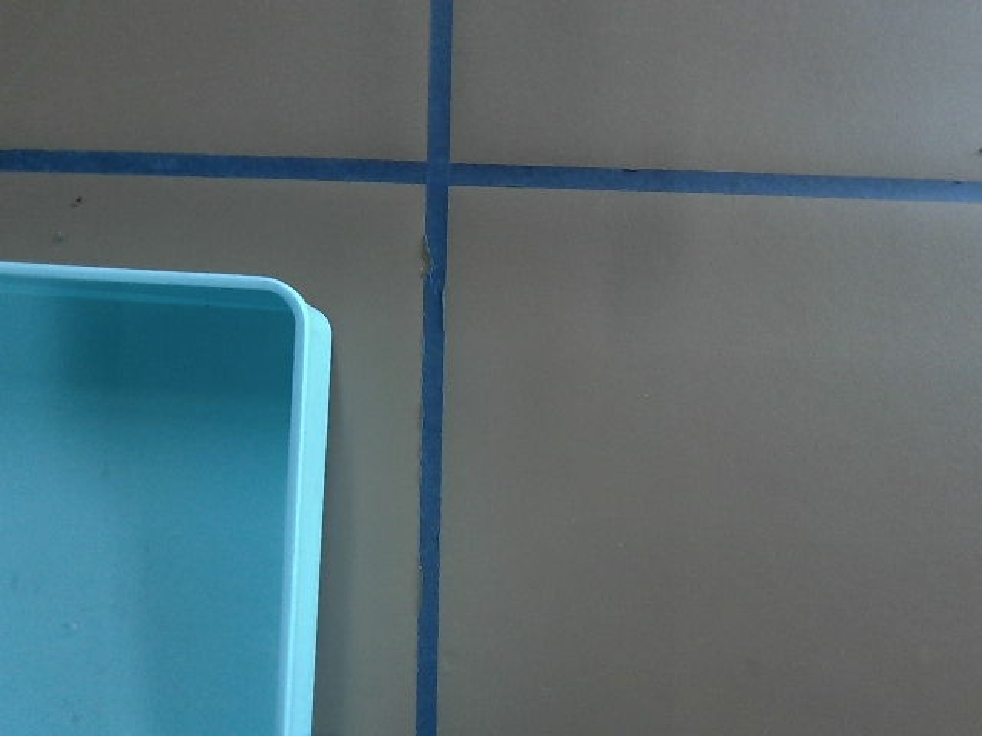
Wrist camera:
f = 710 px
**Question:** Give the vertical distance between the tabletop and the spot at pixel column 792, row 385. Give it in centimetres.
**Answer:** 0 cm.

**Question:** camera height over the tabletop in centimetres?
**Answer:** 33 cm.

